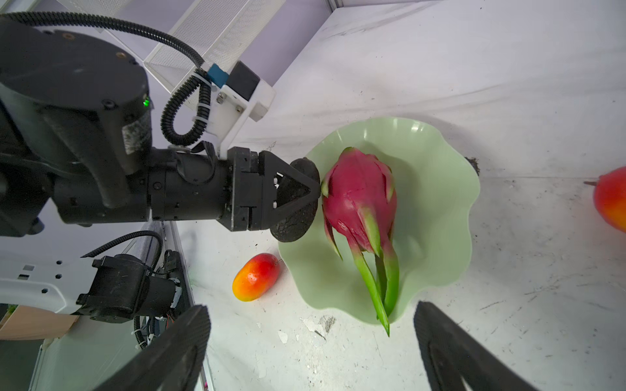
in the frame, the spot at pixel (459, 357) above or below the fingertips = below
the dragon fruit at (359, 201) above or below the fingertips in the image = above
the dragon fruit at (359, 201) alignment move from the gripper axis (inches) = right 2.1 and down 0.8
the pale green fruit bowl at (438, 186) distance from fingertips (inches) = 8.0
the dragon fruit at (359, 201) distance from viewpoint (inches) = 8.6
